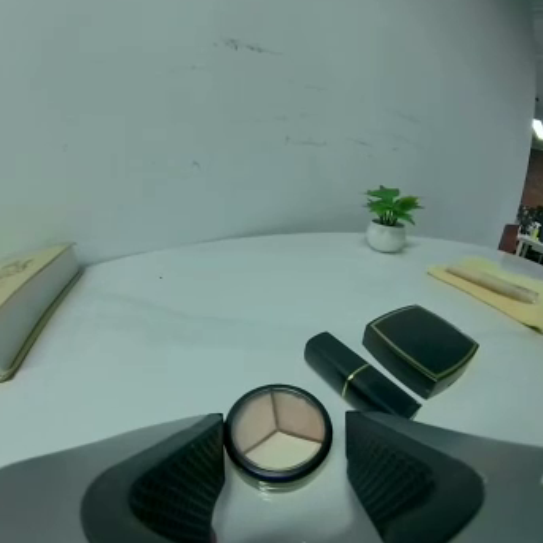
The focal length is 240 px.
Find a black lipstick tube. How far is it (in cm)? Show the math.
Location: (361, 375)
Opposite edges: (344, 398), (371, 364)
Span in the image = √((371 - 344)² + (398 - 364)²) = 43 px
Actual span ≈ 2.4 cm
Distance = focal length · actual span / span in the image = 240 · 2.4 / 43 = 13.4 cm
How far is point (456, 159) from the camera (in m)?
0.625
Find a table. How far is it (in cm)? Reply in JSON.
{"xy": [184, 328], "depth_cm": 18.6}
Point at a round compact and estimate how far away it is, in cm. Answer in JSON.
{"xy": [277, 429], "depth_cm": 9.9}
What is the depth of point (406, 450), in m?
0.061
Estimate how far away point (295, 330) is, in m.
0.189
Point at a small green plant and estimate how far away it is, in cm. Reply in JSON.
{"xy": [388, 214], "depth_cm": 31.3}
